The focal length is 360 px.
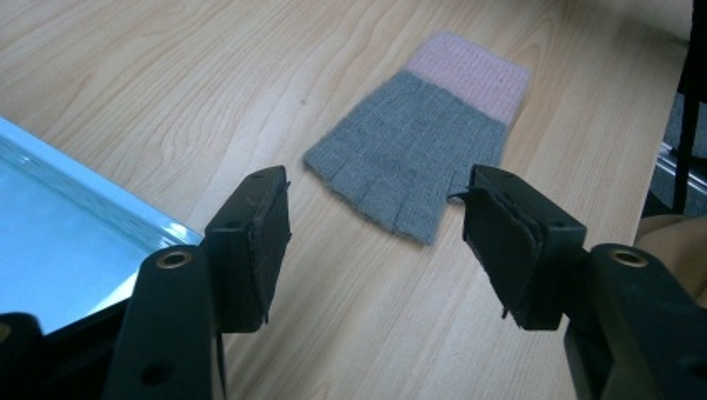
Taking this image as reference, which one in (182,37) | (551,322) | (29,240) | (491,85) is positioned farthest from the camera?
(491,85)

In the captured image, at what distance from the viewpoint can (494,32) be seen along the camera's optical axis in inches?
11.73

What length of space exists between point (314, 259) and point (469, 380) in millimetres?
105

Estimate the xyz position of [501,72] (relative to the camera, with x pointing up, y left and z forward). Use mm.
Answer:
(99, -114, 280)

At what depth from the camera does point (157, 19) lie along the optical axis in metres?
0.26

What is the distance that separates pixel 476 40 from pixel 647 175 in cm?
16.3

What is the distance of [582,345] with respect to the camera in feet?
0.23

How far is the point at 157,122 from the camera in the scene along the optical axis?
0.22 metres

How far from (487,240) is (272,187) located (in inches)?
2.32

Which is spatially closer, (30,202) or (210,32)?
(30,202)

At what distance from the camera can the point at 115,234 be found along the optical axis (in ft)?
0.63

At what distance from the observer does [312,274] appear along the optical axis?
20.0cm

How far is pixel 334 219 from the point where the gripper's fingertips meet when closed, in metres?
0.11

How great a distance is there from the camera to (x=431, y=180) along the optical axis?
0.23m

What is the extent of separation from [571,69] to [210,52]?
0.28 meters

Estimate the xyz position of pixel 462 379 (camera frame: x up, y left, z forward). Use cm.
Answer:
(-9.4, -5.7, 19.0)

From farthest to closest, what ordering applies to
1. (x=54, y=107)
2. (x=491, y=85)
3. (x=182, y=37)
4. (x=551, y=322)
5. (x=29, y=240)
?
(x=491, y=85), (x=182, y=37), (x=54, y=107), (x=29, y=240), (x=551, y=322)

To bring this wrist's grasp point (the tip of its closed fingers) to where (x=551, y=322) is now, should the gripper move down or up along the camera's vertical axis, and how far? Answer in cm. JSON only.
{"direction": "down", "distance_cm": 3.3}

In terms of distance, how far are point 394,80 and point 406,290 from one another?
0.488 ft

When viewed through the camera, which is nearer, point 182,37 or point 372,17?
point 182,37

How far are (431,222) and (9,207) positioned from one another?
0.23m

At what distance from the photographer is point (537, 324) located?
0.08 m

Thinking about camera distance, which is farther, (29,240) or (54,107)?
(54,107)

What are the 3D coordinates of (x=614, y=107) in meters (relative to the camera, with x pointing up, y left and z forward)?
(0.073, -0.206, 0.284)

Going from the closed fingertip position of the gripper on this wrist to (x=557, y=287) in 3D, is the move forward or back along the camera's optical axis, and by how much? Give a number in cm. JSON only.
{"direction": "back", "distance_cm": 2.9}

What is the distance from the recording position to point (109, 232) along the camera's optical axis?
0.19m

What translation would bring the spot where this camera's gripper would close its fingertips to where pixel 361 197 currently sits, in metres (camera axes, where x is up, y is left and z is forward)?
(-0.003, 0.000, 0.112)
